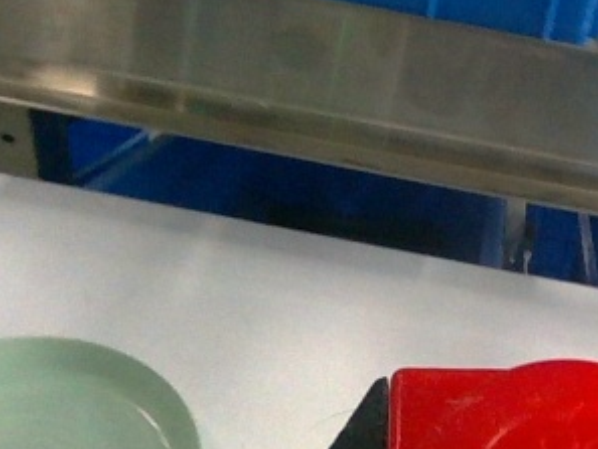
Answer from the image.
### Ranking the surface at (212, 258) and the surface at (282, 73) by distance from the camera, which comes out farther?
the surface at (212, 258)

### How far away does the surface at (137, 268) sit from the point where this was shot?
~53.9 cm

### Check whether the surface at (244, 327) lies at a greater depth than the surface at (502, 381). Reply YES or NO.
YES

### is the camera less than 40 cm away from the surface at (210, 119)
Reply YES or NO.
NO

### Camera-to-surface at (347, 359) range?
~47.5 cm

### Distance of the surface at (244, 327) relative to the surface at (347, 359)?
~6.6 cm

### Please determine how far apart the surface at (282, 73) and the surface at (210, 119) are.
~6.0 cm

